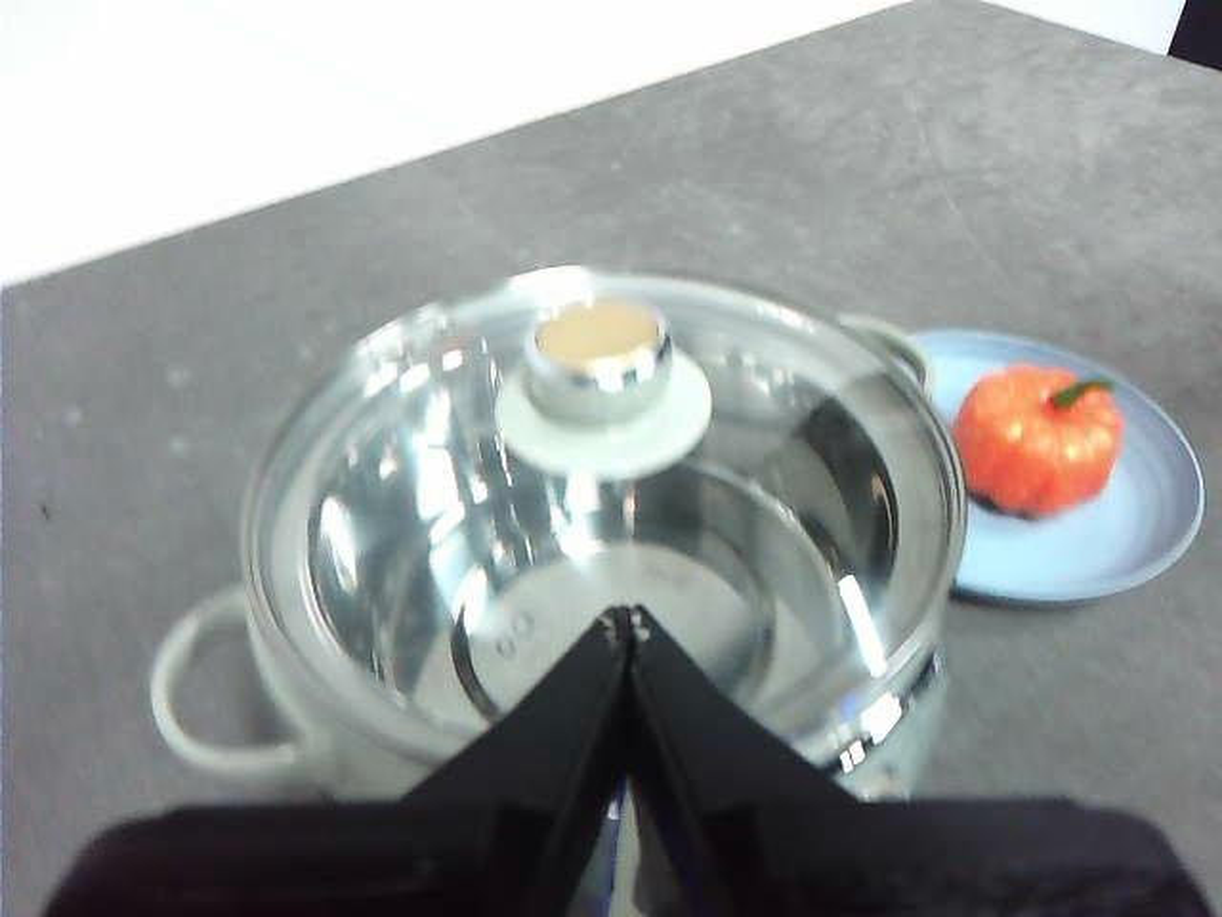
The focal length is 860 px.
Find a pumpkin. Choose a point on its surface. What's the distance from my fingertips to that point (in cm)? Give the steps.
Where the fingertips would meet: pixel (624, 635), depth: about 13.3 cm
Pumpkin: pixel (1035, 436), depth: about 41.5 cm
Forward = object depth - fingertip depth = 41.5 - 13.3 = 28.2 cm
Right of the fingertips: about 19.6 cm
Down from the fingertips: about -3.8 cm
Total distance = sqrt(forward^2 + right^2 + down^2) = sqrt(28.2^2 + 19.6^2 + (-3.8)^2) = 34.6 cm
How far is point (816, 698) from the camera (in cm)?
24.3
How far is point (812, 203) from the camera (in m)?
0.696
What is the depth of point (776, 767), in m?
0.084
